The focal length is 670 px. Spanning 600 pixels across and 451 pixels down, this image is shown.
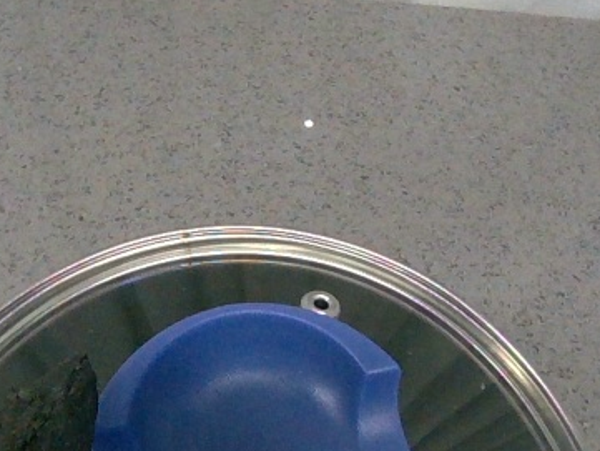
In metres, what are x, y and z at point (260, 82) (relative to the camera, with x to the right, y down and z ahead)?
(-0.022, -0.079, 0.375)

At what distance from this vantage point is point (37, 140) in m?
0.324

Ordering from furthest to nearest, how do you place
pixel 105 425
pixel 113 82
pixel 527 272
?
pixel 113 82 > pixel 527 272 > pixel 105 425

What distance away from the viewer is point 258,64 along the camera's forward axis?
38.4 cm

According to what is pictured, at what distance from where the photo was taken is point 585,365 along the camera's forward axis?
0.931 feet

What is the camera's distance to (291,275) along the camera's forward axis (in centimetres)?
18.0

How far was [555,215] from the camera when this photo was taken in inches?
13.43

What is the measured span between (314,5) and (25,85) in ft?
0.607

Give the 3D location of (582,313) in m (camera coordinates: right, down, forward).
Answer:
(0.130, 0.041, 0.302)

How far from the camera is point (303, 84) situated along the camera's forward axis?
37.9 centimetres

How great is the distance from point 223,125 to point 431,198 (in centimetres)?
11.3

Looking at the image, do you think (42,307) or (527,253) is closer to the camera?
(42,307)

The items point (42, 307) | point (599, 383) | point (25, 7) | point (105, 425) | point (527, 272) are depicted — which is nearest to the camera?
point (105, 425)

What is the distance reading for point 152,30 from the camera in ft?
1.281

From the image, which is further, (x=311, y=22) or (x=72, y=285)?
(x=311, y=22)

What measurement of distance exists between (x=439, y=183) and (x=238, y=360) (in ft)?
0.814

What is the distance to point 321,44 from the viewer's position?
40.5 centimetres

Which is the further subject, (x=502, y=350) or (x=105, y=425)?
(x=502, y=350)

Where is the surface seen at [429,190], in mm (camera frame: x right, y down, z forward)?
(66, -17, 340)

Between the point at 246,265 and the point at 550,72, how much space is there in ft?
1.042

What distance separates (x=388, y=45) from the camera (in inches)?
16.31

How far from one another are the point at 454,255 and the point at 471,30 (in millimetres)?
193

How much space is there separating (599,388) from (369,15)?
0.268m
